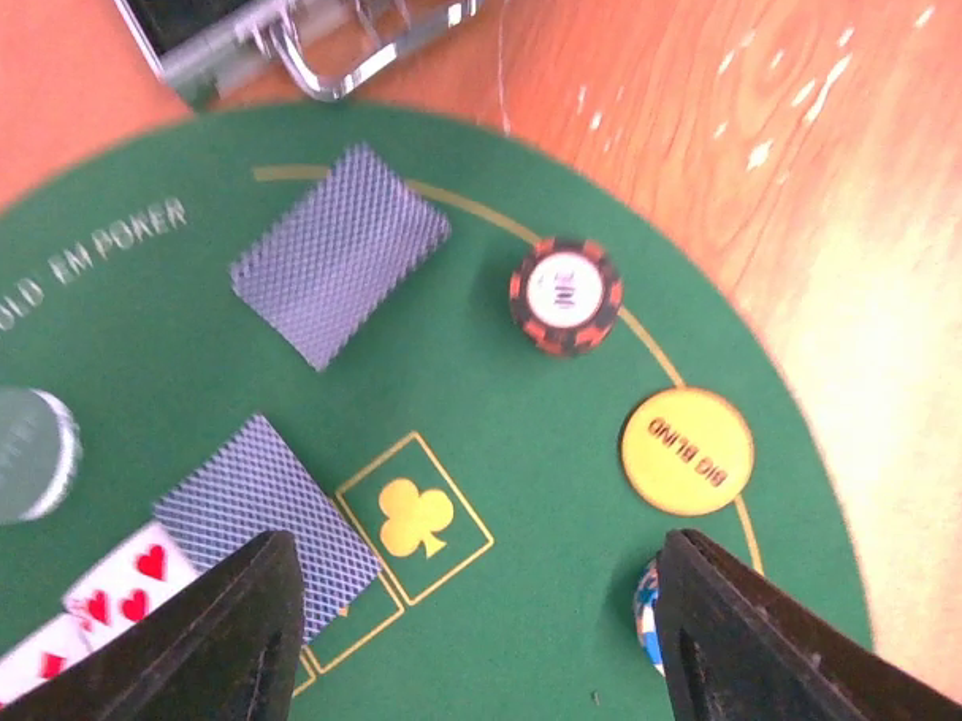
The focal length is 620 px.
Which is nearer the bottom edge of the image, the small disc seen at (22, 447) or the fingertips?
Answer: the fingertips
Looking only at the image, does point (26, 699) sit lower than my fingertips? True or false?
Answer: true
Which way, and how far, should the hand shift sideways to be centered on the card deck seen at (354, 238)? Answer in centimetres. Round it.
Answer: 5 left
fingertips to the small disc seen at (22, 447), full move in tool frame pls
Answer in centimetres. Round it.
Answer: 20 left; 9 down; 16 forward
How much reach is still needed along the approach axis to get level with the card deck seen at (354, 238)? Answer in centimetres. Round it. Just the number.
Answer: 20
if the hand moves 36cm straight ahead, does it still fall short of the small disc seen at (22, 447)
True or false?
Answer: false
